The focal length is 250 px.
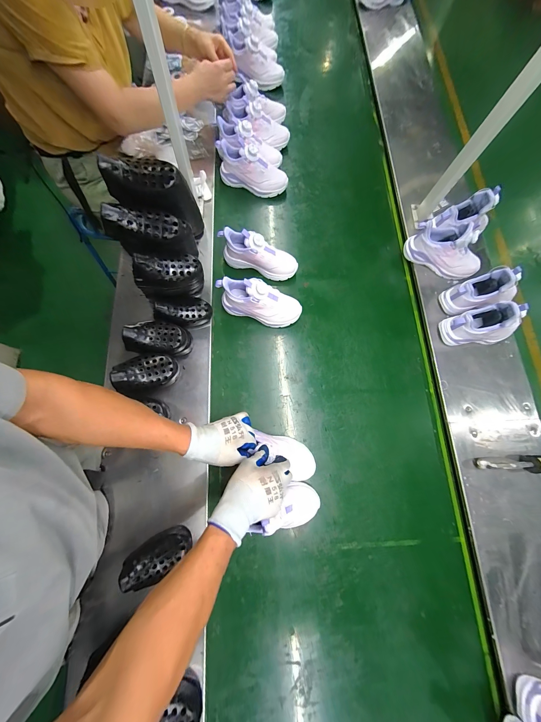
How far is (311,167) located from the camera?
2.753ft

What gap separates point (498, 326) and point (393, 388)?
0.279 metres

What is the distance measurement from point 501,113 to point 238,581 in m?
1.118

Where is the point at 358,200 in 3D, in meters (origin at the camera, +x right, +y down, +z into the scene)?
(0.290, -0.528, 0.812)

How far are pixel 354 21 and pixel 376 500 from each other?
2.013 metres

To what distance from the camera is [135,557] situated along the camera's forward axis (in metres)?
0.467

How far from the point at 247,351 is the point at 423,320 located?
496mm

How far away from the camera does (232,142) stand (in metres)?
0.729

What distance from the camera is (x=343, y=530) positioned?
54.9 cm

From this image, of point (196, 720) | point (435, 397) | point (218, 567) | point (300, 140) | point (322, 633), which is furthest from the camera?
point (300, 140)

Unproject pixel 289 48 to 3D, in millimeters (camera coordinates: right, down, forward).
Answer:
(81, -1303, 1030)

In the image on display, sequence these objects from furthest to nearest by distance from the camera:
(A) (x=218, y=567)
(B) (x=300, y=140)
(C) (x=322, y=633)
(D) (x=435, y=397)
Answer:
(B) (x=300, y=140)
(D) (x=435, y=397)
(C) (x=322, y=633)
(A) (x=218, y=567)

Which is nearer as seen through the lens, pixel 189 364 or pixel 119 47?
pixel 189 364

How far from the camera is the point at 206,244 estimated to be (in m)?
0.714

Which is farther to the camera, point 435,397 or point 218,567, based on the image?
point 435,397

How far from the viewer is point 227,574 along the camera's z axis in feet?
1.722

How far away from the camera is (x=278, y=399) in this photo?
2.022 ft

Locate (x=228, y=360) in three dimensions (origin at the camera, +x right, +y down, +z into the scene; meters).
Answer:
(-0.107, -0.002, 0.631)

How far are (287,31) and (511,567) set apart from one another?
2.037 metres

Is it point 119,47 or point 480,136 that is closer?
point 480,136

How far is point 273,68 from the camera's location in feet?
2.967

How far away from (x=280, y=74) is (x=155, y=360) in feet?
3.852

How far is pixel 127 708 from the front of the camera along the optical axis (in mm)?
220
